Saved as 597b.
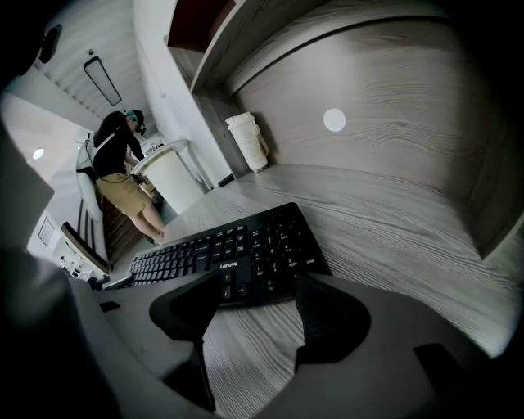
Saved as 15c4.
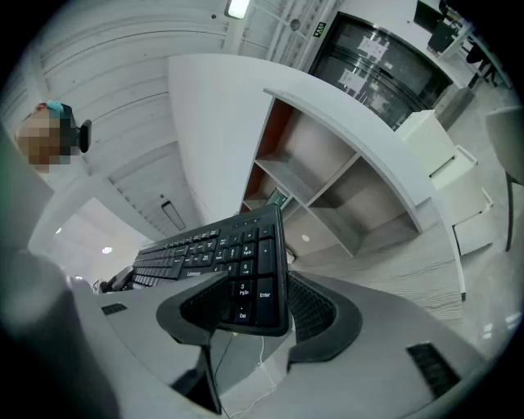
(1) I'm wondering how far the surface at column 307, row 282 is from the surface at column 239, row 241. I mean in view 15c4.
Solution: 3.1 inches
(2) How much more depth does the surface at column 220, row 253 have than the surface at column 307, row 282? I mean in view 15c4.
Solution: 1.9 inches
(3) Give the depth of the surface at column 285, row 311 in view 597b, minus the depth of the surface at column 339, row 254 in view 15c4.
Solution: -10.7 inches
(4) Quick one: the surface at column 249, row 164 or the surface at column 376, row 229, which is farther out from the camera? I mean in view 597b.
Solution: the surface at column 249, row 164
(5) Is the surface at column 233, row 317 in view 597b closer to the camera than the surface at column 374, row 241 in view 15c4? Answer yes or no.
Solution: yes
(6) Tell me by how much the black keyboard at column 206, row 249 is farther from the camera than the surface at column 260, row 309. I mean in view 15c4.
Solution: 2.0 inches
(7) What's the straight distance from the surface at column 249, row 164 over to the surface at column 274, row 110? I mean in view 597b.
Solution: 7.3 inches
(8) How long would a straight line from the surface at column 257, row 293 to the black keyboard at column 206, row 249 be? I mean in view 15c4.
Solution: 3.1 inches
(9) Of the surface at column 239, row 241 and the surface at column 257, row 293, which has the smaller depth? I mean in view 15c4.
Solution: the surface at column 257, row 293
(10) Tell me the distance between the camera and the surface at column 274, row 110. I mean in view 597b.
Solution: 11.0 inches
